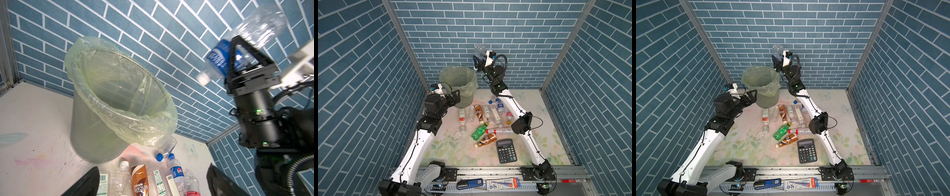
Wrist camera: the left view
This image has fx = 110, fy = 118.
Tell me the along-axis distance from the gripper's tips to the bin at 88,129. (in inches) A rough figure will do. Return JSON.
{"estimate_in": 6}
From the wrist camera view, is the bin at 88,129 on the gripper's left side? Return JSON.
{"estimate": true}
